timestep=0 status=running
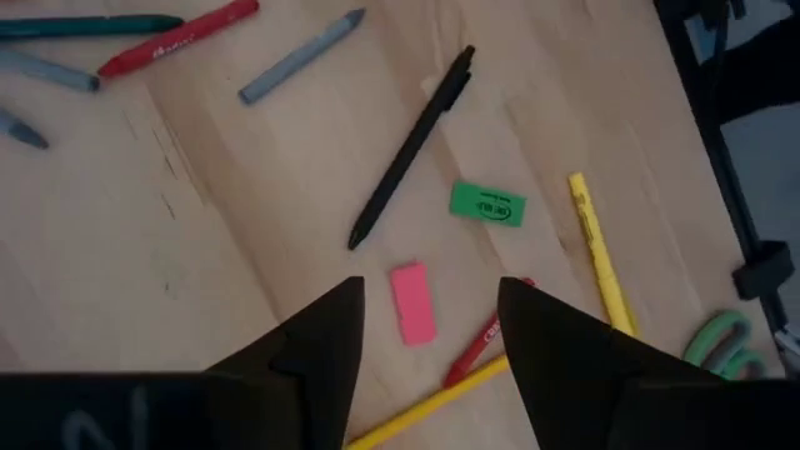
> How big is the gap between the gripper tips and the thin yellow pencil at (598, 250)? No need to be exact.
The thin yellow pencil at (598, 250) is 21 centimeters away.
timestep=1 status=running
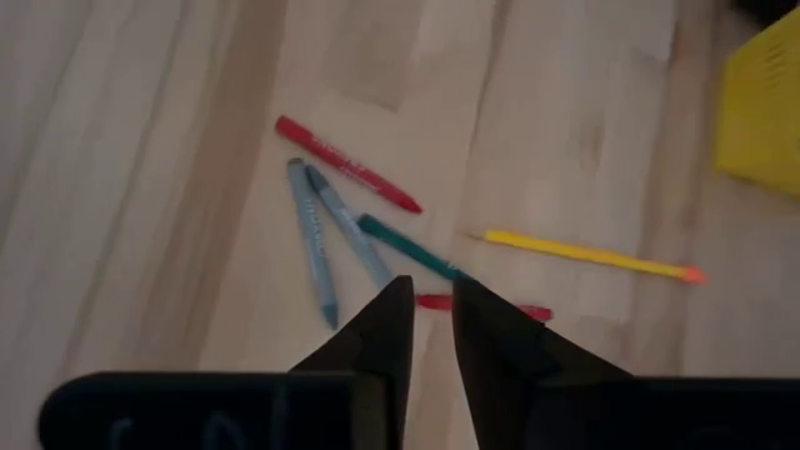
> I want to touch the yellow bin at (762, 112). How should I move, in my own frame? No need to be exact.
You'd move 23 centimeters to the right, 4 centimeters up and 18 centimeters forward.
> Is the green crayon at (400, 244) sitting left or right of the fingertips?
Left, that's it.
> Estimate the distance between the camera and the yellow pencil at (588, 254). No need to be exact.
It's about 25 centimeters away.
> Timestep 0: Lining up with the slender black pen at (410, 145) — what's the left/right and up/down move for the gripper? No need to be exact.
The offset is 1 centimeter to the left and 2 centimeters up.
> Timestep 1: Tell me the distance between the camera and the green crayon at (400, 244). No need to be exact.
I'd say 21 centimeters.
